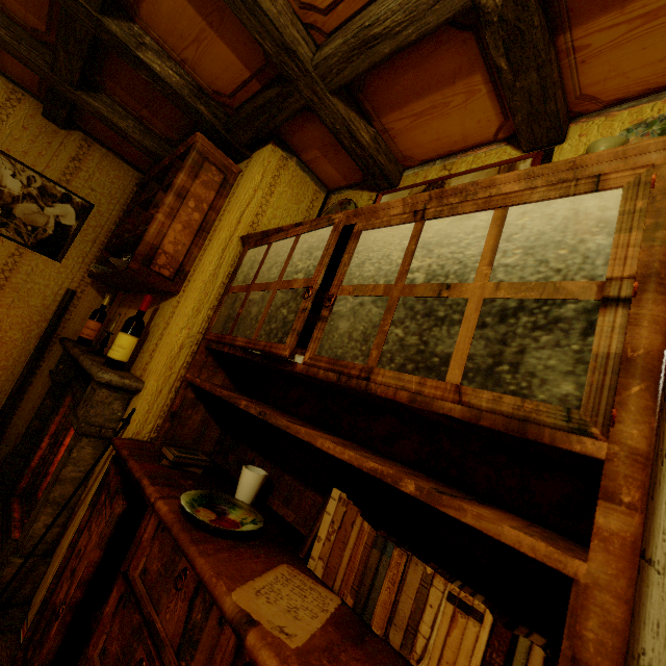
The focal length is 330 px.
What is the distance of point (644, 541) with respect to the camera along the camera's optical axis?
79 centimetres

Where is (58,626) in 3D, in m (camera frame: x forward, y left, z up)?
(1.08, 0.89, -0.95)

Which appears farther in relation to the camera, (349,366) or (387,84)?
(387,84)

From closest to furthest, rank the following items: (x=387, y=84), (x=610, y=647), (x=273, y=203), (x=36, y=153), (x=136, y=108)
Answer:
1. (x=610, y=647)
2. (x=387, y=84)
3. (x=273, y=203)
4. (x=136, y=108)
5. (x=36, y=153)

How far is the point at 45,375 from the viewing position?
112 inches

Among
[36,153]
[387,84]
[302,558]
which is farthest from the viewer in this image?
[36,153]

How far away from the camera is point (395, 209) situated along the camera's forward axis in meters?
1.19

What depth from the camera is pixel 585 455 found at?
2.02 feet

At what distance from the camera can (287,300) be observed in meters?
1.33

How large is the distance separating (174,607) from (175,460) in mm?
625

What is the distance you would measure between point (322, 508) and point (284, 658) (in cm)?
48

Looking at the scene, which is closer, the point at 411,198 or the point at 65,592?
the point at 411,198

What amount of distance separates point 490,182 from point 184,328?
5.21 feet

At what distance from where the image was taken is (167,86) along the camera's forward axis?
1.89 m

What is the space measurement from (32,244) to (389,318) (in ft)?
10.5

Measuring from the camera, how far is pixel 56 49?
1.94m

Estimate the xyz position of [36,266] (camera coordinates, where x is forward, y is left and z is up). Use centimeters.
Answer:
(275, 244, 55)

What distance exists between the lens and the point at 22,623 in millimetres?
1567

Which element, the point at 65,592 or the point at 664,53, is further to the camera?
the point at 65,592

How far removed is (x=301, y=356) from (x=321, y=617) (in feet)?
2.98

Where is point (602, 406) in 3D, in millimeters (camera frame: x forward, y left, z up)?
(606, -489, -133)

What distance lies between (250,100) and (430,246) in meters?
1.61

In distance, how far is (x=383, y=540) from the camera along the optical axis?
0.94 metres
